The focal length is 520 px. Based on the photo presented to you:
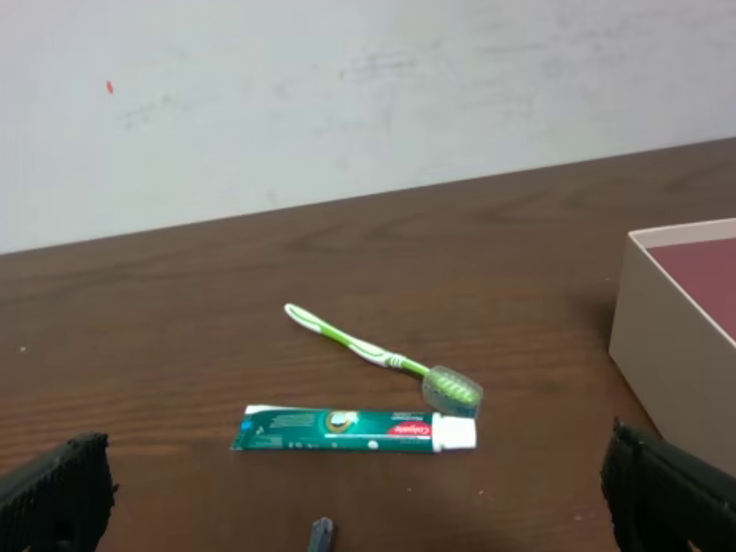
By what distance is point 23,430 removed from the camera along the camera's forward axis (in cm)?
34.8

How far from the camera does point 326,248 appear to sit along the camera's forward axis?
0.52 m

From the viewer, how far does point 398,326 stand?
0.40 m

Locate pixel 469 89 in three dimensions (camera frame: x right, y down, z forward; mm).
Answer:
(111, -204, 567)

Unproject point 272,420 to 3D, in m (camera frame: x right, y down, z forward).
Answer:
(-0.059, 0.089, 0.316)

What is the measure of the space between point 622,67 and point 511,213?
0.21 meters

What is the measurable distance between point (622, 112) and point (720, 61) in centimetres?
11.3

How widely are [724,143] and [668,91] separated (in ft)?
0.34

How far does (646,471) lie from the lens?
7.7cm

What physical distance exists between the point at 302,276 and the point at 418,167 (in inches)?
8.49

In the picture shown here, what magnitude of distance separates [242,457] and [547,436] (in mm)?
179

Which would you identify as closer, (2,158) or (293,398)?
(293,398)

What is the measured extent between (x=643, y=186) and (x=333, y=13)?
37.0 cm

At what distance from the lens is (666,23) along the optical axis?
55.3 centimetres

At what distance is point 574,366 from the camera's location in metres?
0.34

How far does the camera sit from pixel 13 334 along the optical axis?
45.5 centimetres

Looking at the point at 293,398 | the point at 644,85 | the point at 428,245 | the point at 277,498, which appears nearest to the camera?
the point at 277,498

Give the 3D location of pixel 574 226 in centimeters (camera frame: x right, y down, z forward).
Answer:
(19.7, -4.7, 50.0)

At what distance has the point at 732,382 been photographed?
21.9 cm

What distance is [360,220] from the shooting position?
566mm

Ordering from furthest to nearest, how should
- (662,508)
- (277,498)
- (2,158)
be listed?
(2,158)
(277,498)
(662,508)

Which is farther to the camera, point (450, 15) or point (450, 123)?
point (450, 123)
